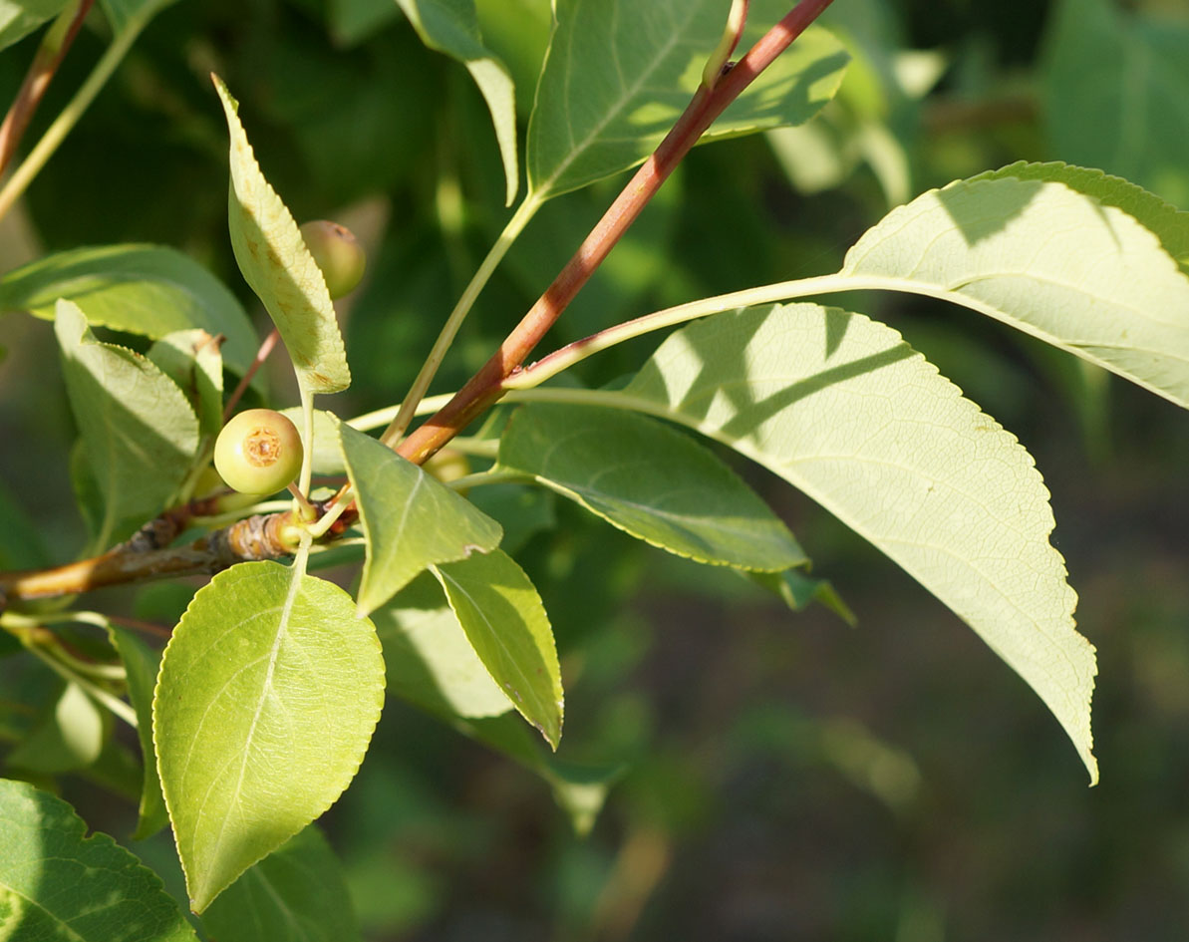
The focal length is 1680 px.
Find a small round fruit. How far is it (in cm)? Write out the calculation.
Position in the image: (258, 453)
Opposite edges: (219, 472), (296, 432)
Size in the image = √((296 − 219)² + (472 − 432)²) = 87 px
Physical size ≈ 1.1 cm
Distance = focal length × physical size ÷ size in the image = 1680 × 1.1 ÷ 87 = 21.2 cm
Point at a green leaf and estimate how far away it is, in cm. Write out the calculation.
Position in the image: (891, 472)
Opposite edges: (709, 319), (1094, 658)
Size in the image = √((1094 − 709)² + (658 − 319)²) = 513 px
Physical size ≈ 6.4 cm
Distance = focal length × physical size ÷ size in the image = 1680 × 6.4 ÷ 513 = 21.0 cm
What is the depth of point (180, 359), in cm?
23.5
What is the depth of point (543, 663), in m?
0.211
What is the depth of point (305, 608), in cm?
20.3
